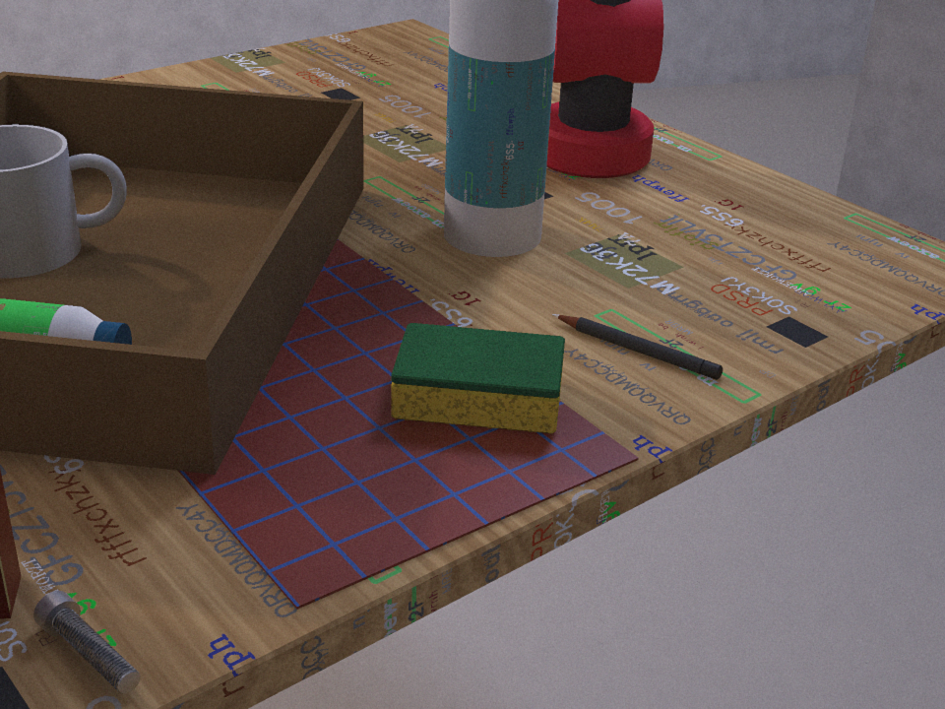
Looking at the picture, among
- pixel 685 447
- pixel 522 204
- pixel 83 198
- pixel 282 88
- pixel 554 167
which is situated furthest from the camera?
pixel 282 88

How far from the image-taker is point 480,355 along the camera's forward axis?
0.760m

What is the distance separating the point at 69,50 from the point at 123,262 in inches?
95.74

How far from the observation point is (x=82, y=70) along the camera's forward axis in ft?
10.345

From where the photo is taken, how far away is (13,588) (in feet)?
1.998

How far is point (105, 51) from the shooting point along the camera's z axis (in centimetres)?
314.8

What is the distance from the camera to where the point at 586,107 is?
107.1 centimetres

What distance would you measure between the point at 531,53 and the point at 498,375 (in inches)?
10.12

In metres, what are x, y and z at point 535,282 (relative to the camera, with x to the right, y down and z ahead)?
(0.045, -0.052, 0.916)

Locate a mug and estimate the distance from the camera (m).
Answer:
[44, 200], 0.868 m

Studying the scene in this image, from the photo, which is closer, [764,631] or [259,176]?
[259,176]

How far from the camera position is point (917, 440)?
2.173 metres

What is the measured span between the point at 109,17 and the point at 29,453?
263.4 cm

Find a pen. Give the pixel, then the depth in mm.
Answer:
(644,346), 828 mm

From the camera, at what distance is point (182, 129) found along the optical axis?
102.9 centimetres

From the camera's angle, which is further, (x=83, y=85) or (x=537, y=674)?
(x=537, y=674)

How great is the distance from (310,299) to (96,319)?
0.162 m

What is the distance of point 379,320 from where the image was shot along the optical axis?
856mm

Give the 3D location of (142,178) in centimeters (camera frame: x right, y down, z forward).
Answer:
(-27.1, -14.4, 103.5)
